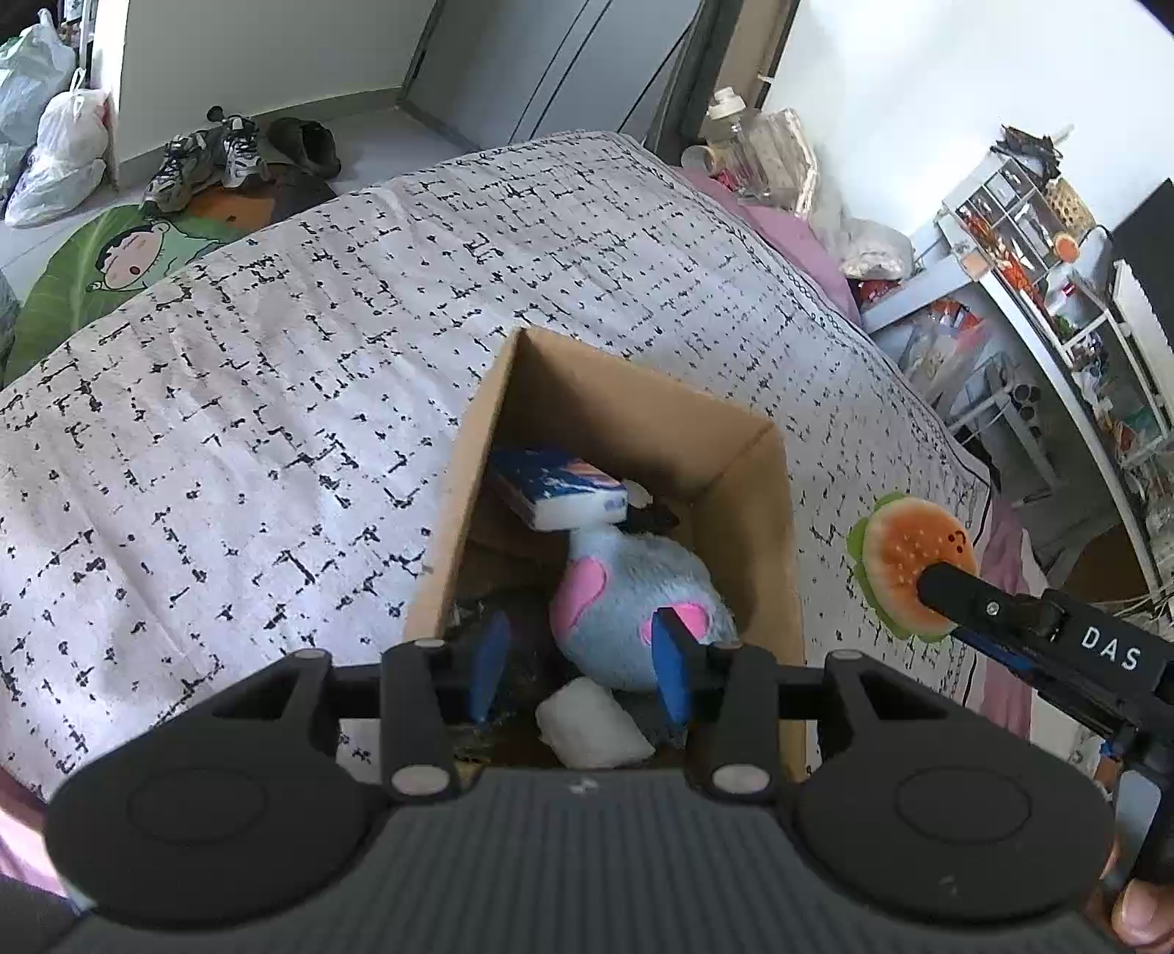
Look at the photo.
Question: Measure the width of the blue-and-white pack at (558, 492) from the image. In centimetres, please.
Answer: Roughly 6 centimetres.

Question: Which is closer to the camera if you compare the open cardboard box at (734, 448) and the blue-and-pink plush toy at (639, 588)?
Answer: It looks like the blue-and-pink plush toy is nearer.

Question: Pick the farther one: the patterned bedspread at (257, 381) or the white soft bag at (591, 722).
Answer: I'd go with the patterned bedspread.

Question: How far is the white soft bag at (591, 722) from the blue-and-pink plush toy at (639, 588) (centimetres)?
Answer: ~6 centimetres

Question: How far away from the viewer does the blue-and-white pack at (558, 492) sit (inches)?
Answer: 10 inches from the camera.

